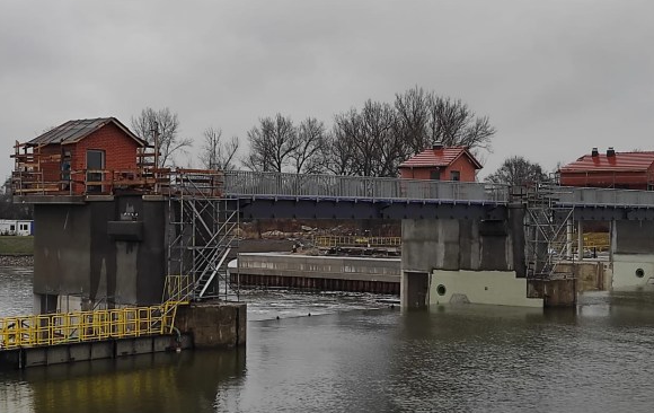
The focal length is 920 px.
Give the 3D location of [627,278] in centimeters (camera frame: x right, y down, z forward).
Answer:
(2431, 579, 7461)

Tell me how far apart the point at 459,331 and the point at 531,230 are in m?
13.3

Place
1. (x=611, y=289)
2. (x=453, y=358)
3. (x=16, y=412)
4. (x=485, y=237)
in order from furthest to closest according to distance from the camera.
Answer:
(x=611, y=289) → (x=485, y=237) → (x=453, y=358) → (x=16, y=412)

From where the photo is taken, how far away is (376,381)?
104 feet

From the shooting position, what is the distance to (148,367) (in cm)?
3319

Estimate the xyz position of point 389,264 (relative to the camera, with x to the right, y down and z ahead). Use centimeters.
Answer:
(481, 446, 7105)

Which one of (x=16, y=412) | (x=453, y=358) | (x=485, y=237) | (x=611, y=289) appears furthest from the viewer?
(x=611, y=289)

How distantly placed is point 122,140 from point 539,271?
27.5 metres

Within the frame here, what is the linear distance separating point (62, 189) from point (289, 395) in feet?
52.5

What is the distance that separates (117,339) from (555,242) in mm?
31639

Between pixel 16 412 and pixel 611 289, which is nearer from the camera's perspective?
pixel 16 412

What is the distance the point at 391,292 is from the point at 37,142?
117ft

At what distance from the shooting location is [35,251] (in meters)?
42.0

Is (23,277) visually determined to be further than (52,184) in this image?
Yes

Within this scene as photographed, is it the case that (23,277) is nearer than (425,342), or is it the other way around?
(425,342)

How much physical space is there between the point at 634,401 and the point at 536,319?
64.3 ft

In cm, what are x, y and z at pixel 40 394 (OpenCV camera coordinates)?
(-882, 577, 2861)

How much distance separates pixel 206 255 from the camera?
37477 millimetres

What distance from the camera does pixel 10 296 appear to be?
200 feet

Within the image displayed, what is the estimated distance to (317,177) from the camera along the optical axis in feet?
143

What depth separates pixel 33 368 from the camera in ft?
105

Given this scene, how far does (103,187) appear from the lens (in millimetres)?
39286

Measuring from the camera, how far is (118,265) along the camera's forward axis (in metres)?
38.1
